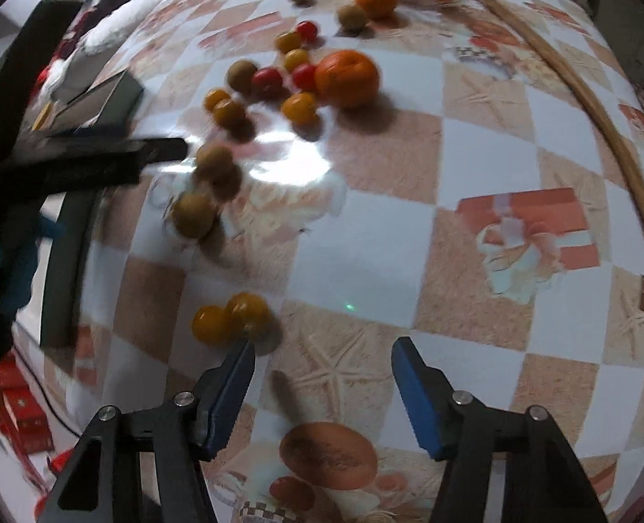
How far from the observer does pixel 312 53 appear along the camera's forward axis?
0.177 metres

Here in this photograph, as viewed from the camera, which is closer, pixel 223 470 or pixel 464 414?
pixel 464 414

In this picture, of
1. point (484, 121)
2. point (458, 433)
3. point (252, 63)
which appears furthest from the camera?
point (252, 63)

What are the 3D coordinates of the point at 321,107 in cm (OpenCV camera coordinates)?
(0.0, -10.0, 16.3)

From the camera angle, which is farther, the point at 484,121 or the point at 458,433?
the point at 484,121

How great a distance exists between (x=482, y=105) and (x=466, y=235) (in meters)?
0.096

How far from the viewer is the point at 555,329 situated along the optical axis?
11.0 centimetres

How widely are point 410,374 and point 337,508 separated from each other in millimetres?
104

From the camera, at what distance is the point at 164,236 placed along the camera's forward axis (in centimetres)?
16.9

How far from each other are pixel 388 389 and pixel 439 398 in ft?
0.184

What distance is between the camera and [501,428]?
2.35 inches

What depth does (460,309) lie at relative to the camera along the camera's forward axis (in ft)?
0.409

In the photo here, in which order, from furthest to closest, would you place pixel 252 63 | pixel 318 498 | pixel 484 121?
pixel 252 63, pixel 484 121, pixel 318 498

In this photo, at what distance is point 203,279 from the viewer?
0.156 metres

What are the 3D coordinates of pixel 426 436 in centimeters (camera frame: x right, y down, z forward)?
(3.1, 5.1, 6.6)

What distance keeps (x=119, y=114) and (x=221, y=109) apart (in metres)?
0.160

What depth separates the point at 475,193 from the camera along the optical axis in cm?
13.3

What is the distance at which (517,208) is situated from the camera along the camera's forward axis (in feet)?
0.416

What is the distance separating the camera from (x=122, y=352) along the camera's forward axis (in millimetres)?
161

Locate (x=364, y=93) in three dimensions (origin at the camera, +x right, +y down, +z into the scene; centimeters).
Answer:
(2.4, -9.6, 13.8)

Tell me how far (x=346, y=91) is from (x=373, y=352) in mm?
141

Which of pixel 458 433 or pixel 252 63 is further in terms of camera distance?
pixel 252 63

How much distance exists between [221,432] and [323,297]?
84mm
